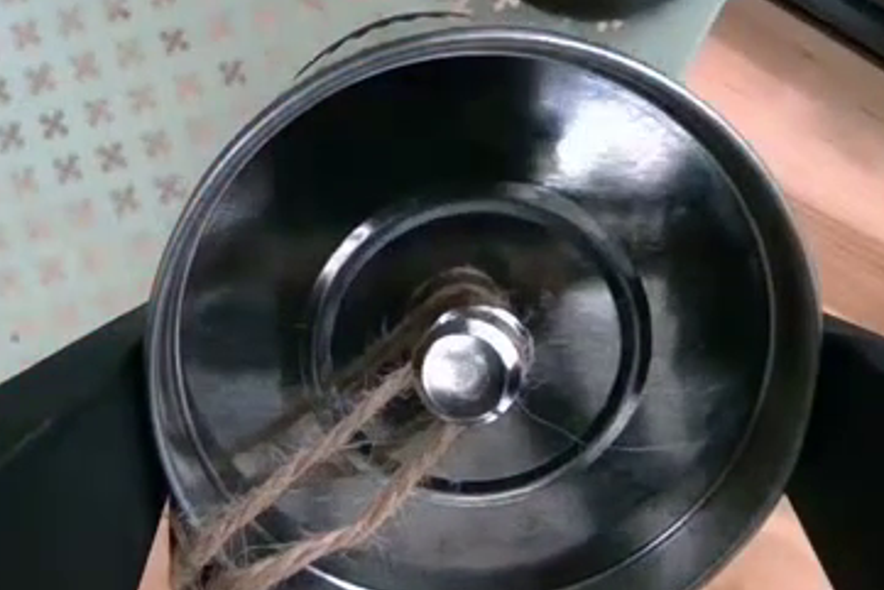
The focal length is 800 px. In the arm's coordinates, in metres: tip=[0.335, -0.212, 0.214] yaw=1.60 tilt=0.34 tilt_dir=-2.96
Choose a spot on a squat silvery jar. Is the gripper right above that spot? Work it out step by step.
Squat silvery jar: at (478, 358)
Spot straight below the gripper: (483, 324)
Offset right in the image ≈ -0.002 m
Offset up in the image ≈ 0.002 m
Image right, in the arm's axes = (cos(yaw), sin(yaw)) = (cos(1.60), sin(1.60)) = (-0.029, 1.000)
Image up, in the arm's axes = (-sin(yaw), cos(yaw)) = (-1.000, -0.029)
Move = offset right × image right + offset up × image up = -0.002 × (-0.029, 1.000) + 0.002 × (-1.000, -0.029) = (-0.002, -0.002) m
Target = tip + move = (0.335, -0.212) + (-0.002, -0.002) = (0.333, -0.214) m
Length of the move = √((-0.002)² + (-0.002)²) = 0.003 m
Lined up (within 0.02 m)? 0.003 < 0.02, so yes
